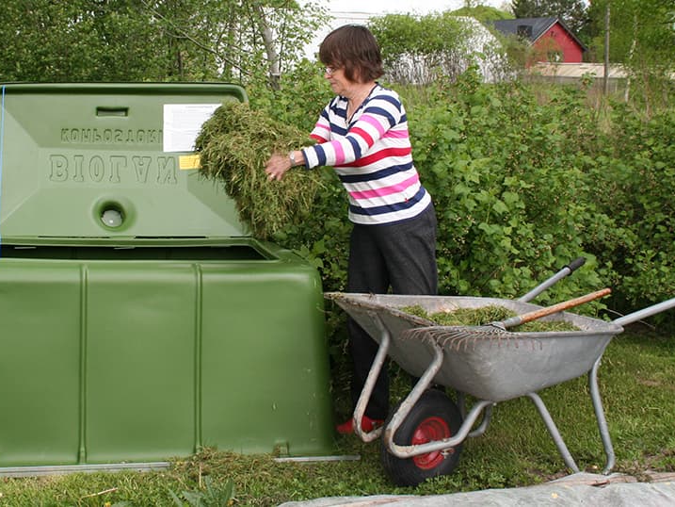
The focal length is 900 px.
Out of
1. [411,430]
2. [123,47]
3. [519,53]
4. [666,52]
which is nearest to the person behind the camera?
[411,430]

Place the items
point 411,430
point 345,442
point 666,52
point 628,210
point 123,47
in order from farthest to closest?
1. point 123,47
2. point 666,52
3. point 628,210
4. point 345,442
5. point 411,430

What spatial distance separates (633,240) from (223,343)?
354cm

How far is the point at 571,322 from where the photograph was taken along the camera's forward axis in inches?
149

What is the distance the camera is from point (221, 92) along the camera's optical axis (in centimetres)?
452

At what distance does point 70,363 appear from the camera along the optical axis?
11.2 feet

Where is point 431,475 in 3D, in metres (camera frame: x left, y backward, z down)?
(-0.36, -3.53, 0.86)

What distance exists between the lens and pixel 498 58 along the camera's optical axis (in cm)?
1631

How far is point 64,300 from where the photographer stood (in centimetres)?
339

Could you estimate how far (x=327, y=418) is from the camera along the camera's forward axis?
3692 millimetres

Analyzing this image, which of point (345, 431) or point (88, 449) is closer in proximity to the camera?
point (88, 449)

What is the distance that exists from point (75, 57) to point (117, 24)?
64 centimetres

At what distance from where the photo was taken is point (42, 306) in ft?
11.1

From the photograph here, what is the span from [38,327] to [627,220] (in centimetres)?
424

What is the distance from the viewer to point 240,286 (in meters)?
3.54

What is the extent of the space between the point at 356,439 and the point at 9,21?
30.1ft

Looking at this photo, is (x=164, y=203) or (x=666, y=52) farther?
(x=666, y=52)

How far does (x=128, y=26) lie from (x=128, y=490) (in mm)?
8512

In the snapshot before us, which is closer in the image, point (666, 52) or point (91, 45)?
point (666, 52)

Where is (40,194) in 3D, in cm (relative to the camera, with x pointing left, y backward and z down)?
(145, -435, -29)

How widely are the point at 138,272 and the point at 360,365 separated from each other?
3.58 ft

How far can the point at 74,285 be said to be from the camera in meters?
3.39

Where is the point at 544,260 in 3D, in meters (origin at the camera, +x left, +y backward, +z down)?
(-1.04, -4.62, 0.04)
